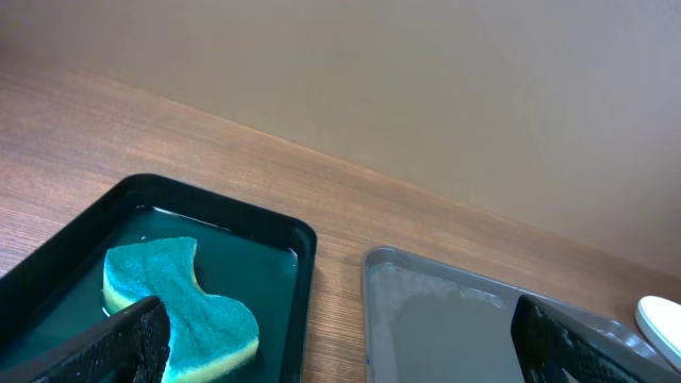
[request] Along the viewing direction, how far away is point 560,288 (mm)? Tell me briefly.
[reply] The range from the camera to point 560,288 is 517 mm.
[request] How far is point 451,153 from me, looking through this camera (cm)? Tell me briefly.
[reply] In camera coordinates, point 451,153 has a depth of 61.3 cm.
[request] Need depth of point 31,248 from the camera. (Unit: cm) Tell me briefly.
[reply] The z-distance from the camera to point 31,248 is 26.7 cm.
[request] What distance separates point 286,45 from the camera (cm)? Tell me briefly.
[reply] The distance from the camera to point 286,45 is 53.0 cm.
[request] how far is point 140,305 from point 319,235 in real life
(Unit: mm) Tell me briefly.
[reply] The straight-line distance between point 319,235 and point 140,305 is 331 mm.
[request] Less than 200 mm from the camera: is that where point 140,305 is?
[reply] yes
